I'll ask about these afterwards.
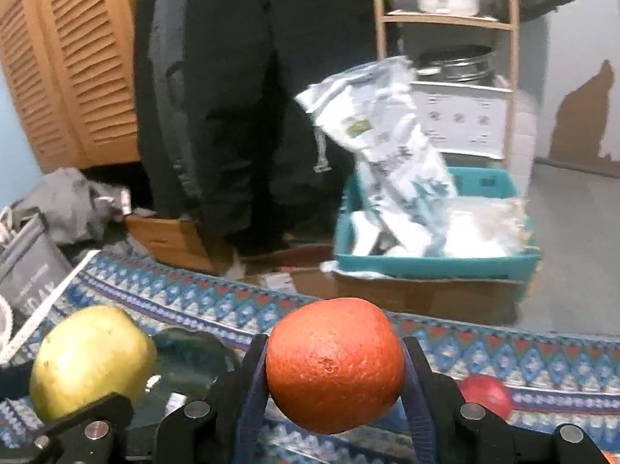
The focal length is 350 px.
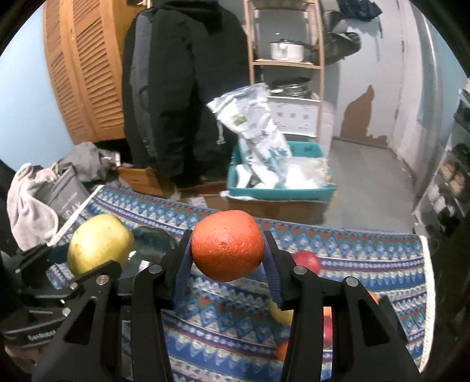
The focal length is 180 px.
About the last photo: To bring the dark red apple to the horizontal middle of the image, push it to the left.
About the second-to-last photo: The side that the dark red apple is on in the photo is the right.
